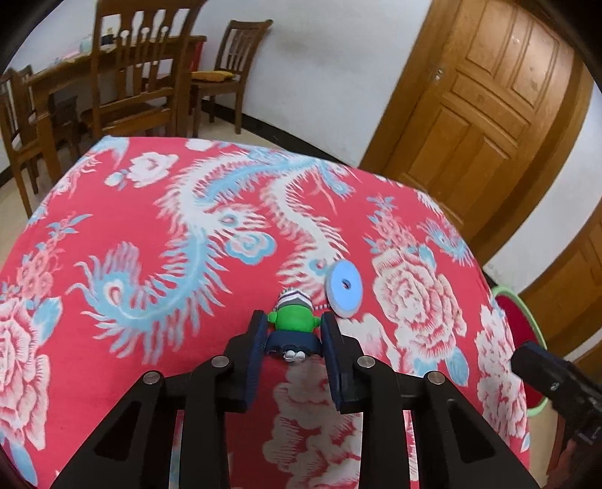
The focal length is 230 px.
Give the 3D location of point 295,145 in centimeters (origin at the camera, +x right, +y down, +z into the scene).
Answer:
(-0.2, -77.1, 146.1)

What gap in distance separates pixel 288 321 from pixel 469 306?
0.700 feet

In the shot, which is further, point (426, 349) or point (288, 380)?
point (426, 349)

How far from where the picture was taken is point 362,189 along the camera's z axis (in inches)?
11.11

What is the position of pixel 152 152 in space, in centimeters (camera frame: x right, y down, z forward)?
(-17.5, -12.9, 22.4)

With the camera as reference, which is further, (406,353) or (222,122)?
(222,122)

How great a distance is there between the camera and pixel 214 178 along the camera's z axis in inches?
8.51

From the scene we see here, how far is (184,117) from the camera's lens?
0.951m

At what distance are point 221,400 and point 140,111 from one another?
1.022 meters

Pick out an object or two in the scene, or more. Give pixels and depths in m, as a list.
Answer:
- red floral tablecloth (112, 338): 0.100 m
- blue disc (344, 289): 0.171 m

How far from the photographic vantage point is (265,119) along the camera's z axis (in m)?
1.464

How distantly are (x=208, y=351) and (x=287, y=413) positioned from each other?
5.6 cm

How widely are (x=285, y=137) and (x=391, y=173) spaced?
2.532 ft

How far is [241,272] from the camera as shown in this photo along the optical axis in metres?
0.158

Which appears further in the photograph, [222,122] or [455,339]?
[222,122]

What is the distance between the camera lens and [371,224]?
23.6 cm

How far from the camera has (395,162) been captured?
1350mm

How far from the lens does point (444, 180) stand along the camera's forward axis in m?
1.197
